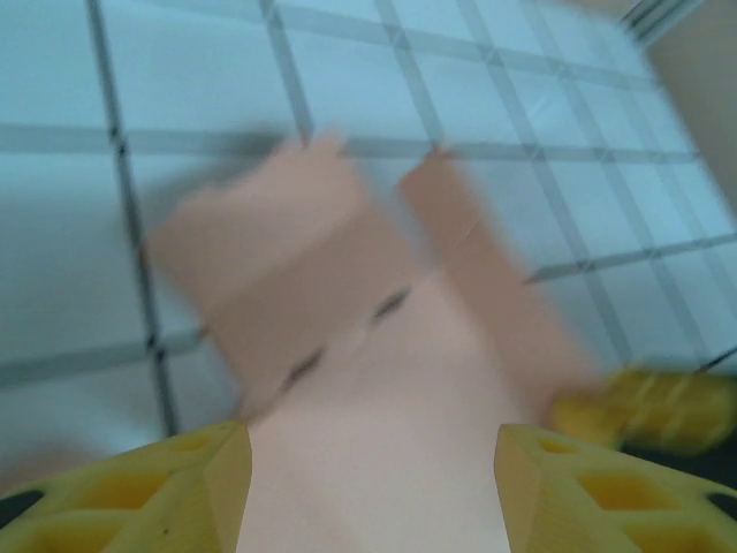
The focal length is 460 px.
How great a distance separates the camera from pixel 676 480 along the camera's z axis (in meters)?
0.067

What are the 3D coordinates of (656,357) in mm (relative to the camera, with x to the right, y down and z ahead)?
(218, 59, 339)

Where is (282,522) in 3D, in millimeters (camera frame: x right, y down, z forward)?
(-34, 98, 181)

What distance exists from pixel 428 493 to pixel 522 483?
14.3 centimetres

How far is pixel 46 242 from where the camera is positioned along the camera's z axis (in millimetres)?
180

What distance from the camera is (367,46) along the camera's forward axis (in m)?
0.318

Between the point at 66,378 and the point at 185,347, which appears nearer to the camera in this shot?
the point at 66,378

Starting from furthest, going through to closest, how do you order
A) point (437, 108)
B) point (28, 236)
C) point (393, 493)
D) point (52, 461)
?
point (437, 108)
point (393, 493)
point (28, 236)
point (52, 461)

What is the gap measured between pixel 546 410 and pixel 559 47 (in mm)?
407

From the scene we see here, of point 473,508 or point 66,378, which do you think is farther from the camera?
point 473,508

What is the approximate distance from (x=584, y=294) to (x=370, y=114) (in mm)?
197

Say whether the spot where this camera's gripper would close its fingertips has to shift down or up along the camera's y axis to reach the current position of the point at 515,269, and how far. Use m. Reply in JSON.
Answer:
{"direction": "up", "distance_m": 0.038}

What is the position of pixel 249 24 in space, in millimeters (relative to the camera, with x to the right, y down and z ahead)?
(-71, -154, 273)

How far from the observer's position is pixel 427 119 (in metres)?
0.318

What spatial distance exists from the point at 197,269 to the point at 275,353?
2.03 inches

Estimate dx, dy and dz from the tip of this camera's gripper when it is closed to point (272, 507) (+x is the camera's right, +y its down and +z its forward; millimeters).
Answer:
(-39, 58, 88)

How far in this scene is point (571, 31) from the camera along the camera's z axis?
488mm

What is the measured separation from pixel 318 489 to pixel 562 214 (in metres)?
0.272

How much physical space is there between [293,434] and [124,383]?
0.070 metres

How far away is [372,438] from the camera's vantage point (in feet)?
0.674

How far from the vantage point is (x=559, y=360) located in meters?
0.192

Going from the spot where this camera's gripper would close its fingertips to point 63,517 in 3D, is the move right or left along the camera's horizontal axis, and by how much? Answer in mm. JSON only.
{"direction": "left", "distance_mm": 41}

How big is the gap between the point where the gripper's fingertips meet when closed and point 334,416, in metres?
0.113

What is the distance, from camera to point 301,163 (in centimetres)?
22.4

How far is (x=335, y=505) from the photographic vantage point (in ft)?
0.630

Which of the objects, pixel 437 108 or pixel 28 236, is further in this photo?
pixel 437 108

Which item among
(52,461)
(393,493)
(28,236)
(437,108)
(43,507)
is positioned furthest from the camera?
(437,108)
